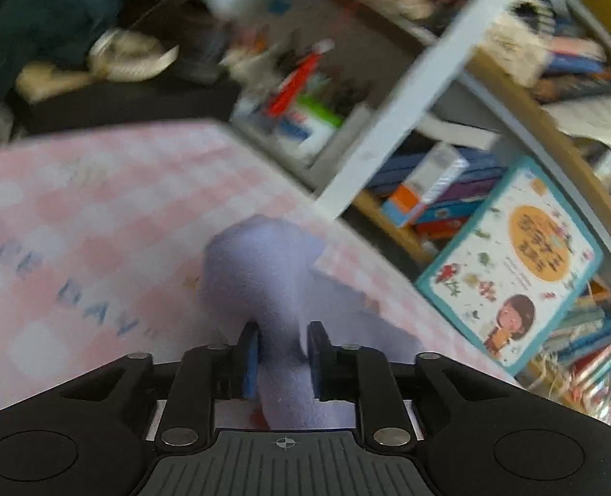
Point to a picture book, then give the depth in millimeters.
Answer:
[514,268], 498 millimeters

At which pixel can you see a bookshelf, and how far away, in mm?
[407, 103], 450 mm

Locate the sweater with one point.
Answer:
[260,278]

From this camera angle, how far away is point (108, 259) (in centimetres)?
20.6

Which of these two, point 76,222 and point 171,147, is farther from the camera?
point 171,147

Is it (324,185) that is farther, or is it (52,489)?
(324,185)

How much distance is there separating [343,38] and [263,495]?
32.55 inches

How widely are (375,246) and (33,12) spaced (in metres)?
0.59

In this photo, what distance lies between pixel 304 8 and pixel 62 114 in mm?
648

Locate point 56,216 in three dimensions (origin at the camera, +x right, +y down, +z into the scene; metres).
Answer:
(-0.163, -0.021, 0.197)

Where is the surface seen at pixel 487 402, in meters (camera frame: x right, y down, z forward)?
(0.041, 0.034, 0.068)

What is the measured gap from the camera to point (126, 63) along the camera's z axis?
13.07 inches

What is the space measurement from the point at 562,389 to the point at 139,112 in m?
0.83

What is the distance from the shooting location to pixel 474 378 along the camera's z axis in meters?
0.08

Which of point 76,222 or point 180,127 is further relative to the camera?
point 180,127

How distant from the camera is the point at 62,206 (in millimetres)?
206

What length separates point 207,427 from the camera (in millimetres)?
62

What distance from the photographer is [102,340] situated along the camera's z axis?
165mm

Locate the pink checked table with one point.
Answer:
[44, 219]

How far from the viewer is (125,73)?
33.3cm

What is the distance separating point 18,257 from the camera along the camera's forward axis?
0.516ft
